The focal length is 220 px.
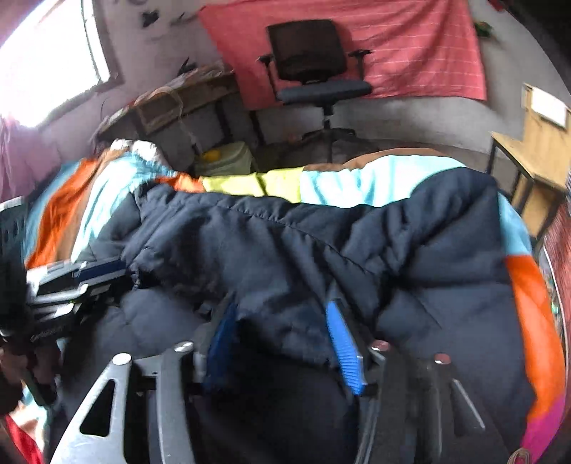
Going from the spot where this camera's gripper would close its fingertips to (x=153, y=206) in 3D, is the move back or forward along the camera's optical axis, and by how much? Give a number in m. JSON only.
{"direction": "forward", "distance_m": 0.088}

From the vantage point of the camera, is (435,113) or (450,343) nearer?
(450,343)

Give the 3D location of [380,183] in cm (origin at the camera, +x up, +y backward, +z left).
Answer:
(8.3, -24.8, -12.2)

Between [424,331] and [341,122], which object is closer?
[424,331]

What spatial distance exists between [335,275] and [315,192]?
0.516 ft

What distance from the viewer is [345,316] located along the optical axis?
9.3 centimetres

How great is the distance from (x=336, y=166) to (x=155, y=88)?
1393 mm

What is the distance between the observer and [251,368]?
11.3 centimetres

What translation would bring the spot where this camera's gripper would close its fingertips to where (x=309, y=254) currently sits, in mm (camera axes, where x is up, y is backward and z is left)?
(33, -19, -16)

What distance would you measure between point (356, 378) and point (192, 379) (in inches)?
2.20

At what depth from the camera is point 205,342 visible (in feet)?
0.24

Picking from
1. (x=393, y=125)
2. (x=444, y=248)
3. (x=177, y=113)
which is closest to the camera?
(x=444, y=248)

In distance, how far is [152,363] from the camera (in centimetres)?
6.3

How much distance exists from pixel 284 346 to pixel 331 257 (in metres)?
0.07

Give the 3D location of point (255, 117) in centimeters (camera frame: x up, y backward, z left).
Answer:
(104.2, -148.6, 21.9)

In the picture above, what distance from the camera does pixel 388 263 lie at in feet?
0.45

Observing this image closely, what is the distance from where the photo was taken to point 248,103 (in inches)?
50.81

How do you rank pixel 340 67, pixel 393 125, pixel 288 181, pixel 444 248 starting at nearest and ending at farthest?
1. pixel 444 248
2. pixel 288 181
3. pixel 340 67
4. pixel 393 125

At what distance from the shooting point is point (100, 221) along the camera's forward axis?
0.33 metres

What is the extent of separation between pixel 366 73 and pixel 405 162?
1.33m

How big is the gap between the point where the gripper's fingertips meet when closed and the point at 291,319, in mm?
8

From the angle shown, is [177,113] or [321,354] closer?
[321,354]

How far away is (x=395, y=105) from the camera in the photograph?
1.13 m

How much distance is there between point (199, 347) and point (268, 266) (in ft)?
0.27

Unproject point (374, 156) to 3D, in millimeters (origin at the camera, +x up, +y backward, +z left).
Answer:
(136, -280, -132)

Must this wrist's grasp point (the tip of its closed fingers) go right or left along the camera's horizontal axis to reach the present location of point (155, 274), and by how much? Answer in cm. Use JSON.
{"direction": "left", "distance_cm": 9.8}

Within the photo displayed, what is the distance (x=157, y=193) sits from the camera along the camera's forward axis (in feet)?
0.75
